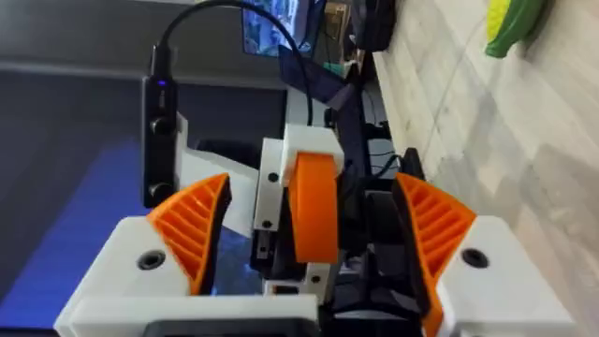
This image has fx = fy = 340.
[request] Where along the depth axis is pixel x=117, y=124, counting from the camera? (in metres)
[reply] Around 3.206 metres
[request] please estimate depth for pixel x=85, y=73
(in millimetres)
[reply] Around 3450 millimetres
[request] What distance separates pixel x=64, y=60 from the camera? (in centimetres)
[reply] Around 335.7 centimetres
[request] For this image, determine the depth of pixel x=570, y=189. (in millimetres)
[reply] Around 212 millimetres
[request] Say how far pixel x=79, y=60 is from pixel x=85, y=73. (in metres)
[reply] Around 0.136 metres
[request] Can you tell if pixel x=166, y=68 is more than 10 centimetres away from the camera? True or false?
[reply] True
